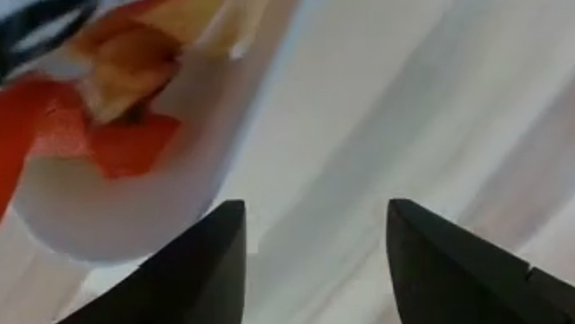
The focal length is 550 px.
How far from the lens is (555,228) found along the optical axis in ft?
0.697

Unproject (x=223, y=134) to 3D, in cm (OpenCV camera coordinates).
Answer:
(-2.1, -0.9, 17.7)

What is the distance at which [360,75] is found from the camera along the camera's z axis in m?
0.175

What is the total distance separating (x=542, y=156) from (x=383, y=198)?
2.30 inches

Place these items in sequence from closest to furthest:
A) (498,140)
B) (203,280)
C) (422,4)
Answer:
(203,280) → (422,4) → (498,140)

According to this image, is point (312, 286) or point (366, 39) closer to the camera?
point (366, 39)

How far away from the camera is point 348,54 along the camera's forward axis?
17.2 cm

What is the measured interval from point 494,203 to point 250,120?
96 mm

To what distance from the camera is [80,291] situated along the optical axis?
19.5cm

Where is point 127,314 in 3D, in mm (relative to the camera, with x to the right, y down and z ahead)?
(-18, 17, 63)

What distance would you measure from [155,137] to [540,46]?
128mm

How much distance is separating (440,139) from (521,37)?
42 mm

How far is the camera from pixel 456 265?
0.255 ft

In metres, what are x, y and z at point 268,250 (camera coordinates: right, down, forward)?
(-0.007, 0.032, 0.199)

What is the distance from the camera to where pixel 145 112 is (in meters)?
0.167

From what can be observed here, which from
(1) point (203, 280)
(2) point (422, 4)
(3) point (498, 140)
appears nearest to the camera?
(1) point (203, 280)

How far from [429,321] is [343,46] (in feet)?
0.341

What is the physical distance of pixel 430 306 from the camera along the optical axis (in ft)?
0.281

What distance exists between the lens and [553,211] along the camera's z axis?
20.9cm

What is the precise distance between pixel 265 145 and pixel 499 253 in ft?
0.352

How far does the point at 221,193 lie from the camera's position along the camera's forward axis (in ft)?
0.612

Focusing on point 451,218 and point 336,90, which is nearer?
point 336,90

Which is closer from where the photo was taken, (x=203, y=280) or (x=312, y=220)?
(x=203, y=280)
